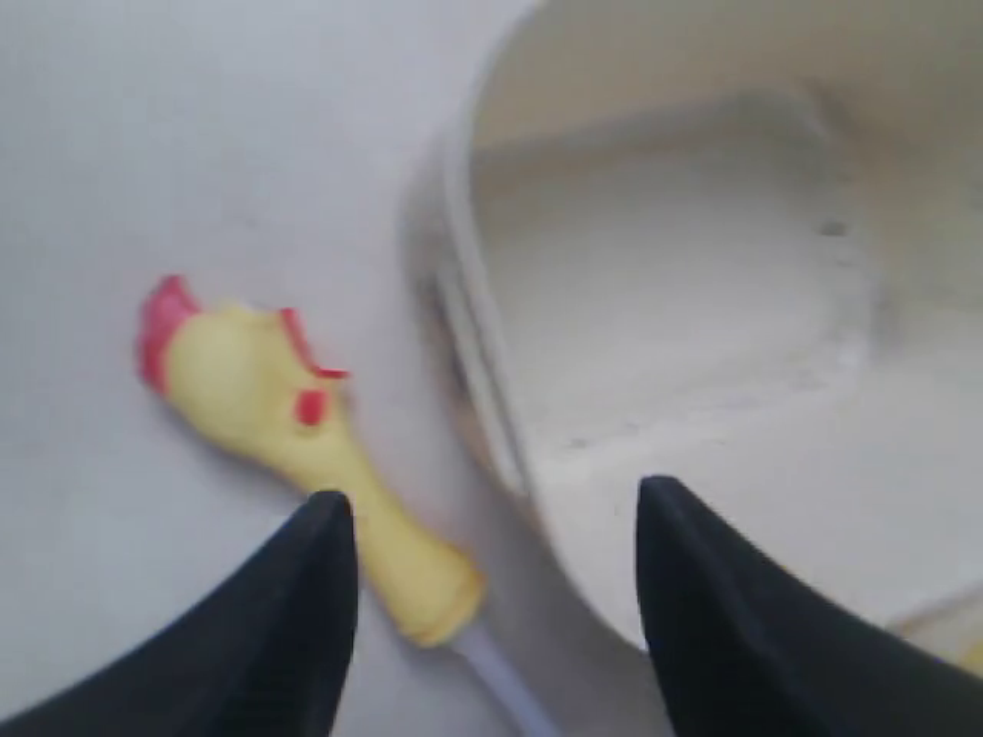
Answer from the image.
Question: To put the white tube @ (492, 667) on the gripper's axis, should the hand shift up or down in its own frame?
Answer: Down.

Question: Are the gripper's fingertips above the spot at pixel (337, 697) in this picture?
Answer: Yes.

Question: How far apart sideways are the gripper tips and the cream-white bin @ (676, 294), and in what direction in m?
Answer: Right by 0.092 m.

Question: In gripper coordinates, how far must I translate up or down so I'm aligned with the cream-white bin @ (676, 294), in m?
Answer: Down by 0.034 m.

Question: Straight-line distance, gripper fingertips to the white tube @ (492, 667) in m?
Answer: About 0.264 m.

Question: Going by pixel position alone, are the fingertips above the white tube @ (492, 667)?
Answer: Yes.

